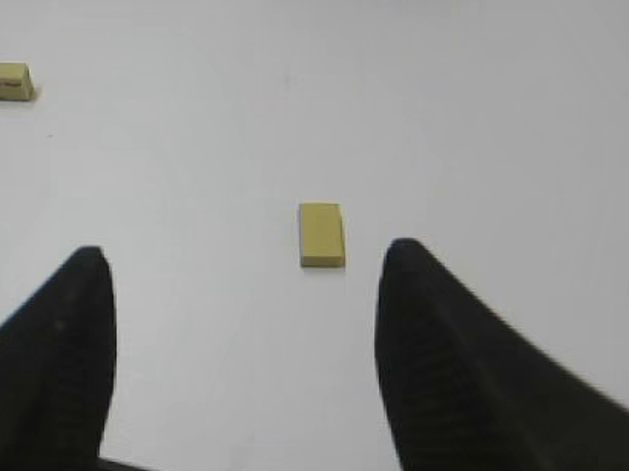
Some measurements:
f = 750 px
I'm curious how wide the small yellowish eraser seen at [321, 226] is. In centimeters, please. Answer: ~2.1 cm
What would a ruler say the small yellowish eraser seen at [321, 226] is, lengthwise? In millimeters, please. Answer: ~33 mm
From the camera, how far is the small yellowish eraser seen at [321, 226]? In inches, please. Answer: ~14.8 in
